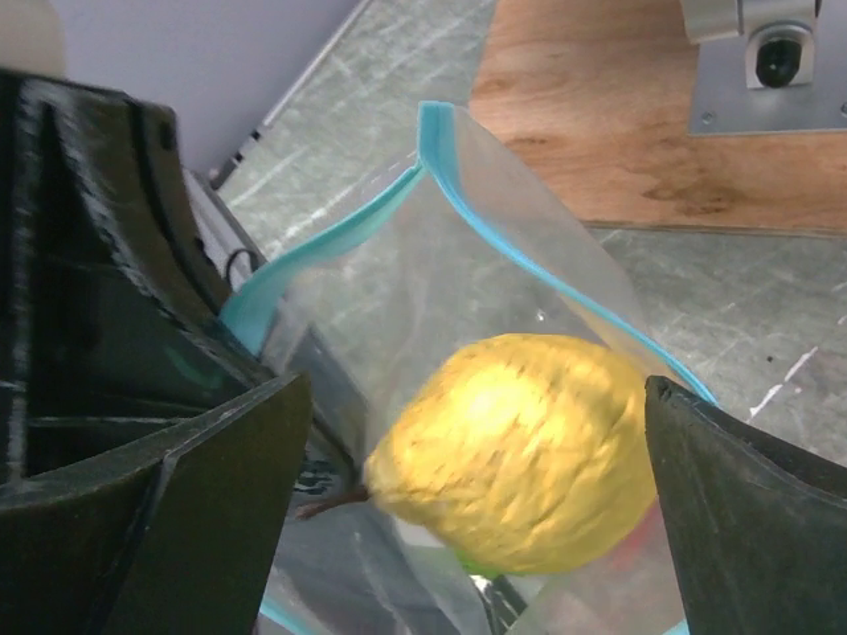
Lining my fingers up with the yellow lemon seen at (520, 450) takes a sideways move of 13 millimeters to the right.
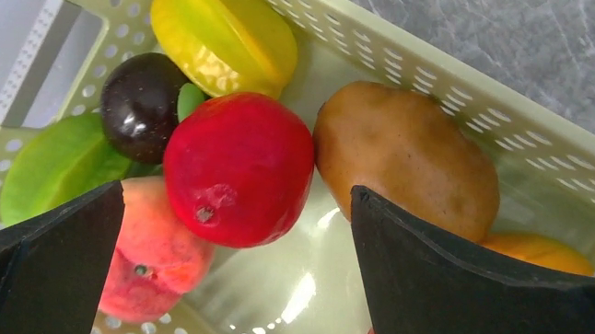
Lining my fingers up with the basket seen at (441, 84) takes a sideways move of 83 millimeters to the right.
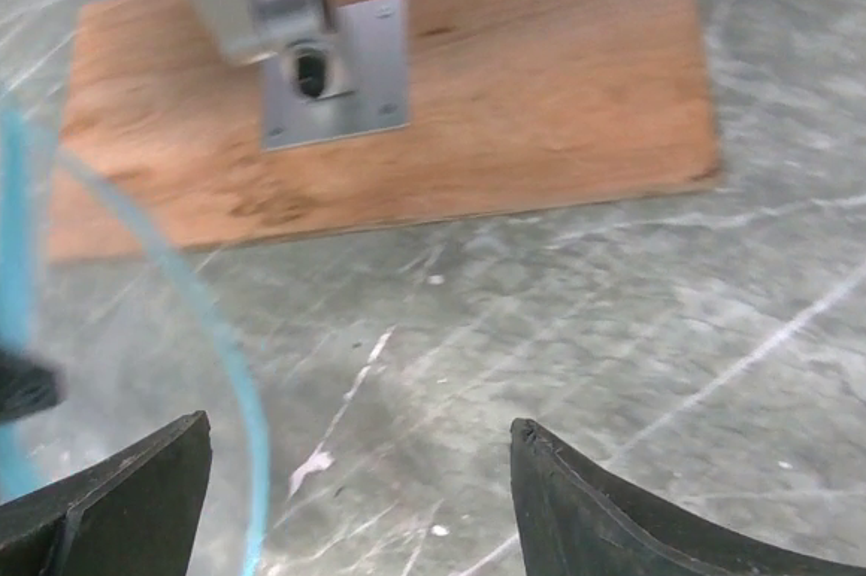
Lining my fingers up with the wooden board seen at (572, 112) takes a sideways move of 115 millimeters to the right.
